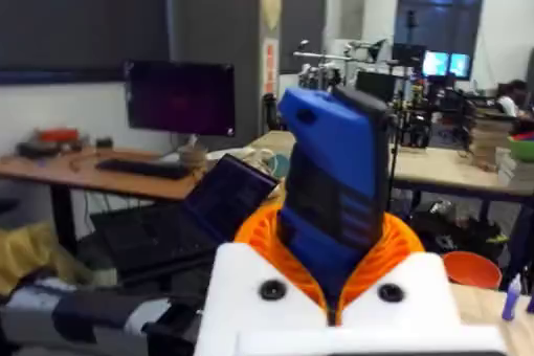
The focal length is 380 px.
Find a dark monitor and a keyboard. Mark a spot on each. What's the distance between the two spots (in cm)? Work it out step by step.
Dark monitor: at (179, 93), depth ≈ 188.3 cm
Keyboard: at (170, 171), depth ≈ 174.7 cm
Difference in the image plane ≈ 38.6 cm
Depth difference = 188.3 − 174.7 = 13.6 cm
Straight-line distance = √(difference in the image plane² + depth difference²) = √(38.6² + 13.6²) = 40.9 cm
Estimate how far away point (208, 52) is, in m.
3.005
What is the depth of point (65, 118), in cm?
206.3
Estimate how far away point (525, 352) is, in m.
0.726
